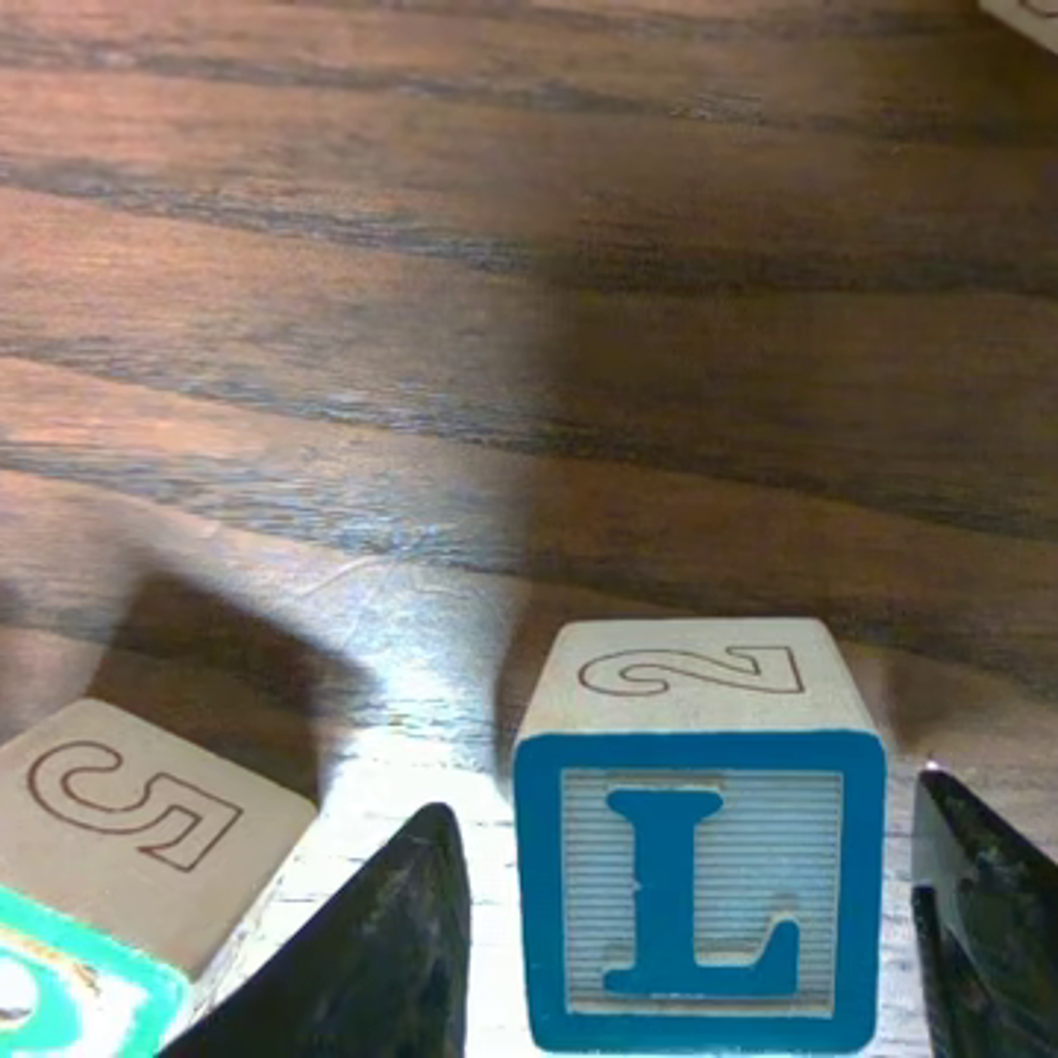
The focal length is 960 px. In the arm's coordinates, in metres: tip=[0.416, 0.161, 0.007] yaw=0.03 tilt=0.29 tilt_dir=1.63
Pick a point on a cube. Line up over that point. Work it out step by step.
Cube: at (700, 750)
Where the gripper would land: (658, 874)
Gap right in the image ≈ 0.004 m
Gap up in the image ≈ 0.019 m
Image right, in the arm's axes = (cos(yaw), sin(yaw)) = (cos(0.03), sin(0.03)) = (1.000, 0.030)
Image up, in the arm's axes = (-sin(yaw), cos(yaw)) = (-0.030, 1.000)
Move = gap right × image right + gap up × image up = 0.004 × (1.000, 0.030) + 0.019 × (-0.030, 1.000) = (0.003, 0.019) m
Goal = tip + move = (0.416, 0.161) + (0.003, 0.019) = (0.419, 0.180) m
Distance to move = √(0.003² + 0.019²) = 0.019 m
Lined up already (within 0.02 m)? 0.019 < 0.02, so yes
